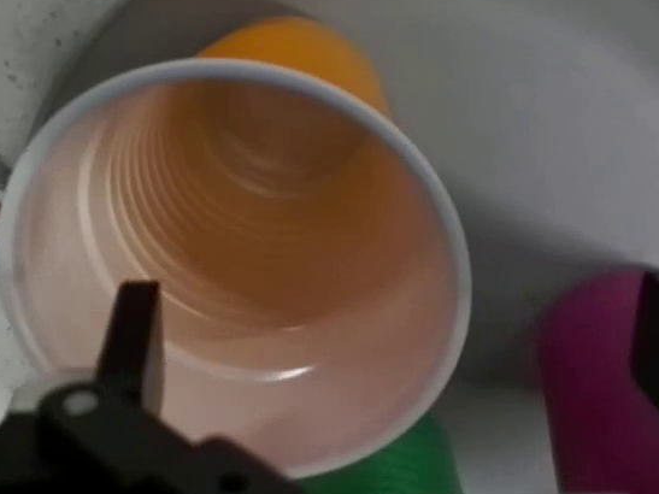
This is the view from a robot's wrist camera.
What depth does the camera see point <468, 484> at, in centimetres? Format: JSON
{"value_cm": 34.4}
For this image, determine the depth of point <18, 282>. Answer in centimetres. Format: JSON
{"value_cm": 18.3}
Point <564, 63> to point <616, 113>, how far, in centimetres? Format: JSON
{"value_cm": 2.3}
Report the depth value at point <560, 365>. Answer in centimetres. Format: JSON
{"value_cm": 27.8}
